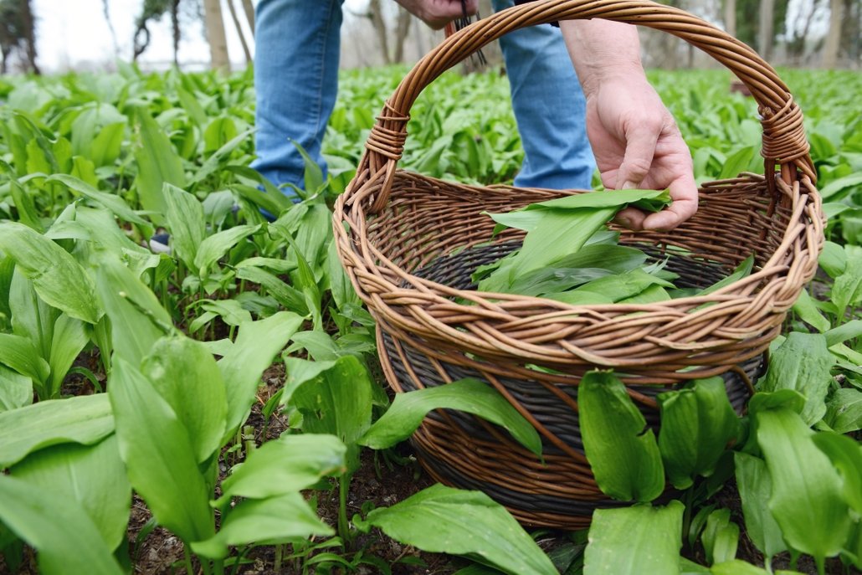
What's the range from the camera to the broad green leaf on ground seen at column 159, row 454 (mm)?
603 millimeters
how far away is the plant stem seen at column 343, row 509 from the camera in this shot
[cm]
73.0 centimeters
